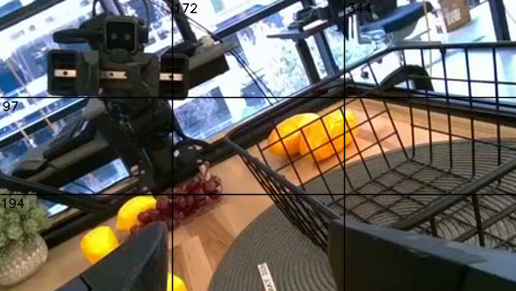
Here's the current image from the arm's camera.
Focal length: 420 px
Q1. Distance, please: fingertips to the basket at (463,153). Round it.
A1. 0.43 m

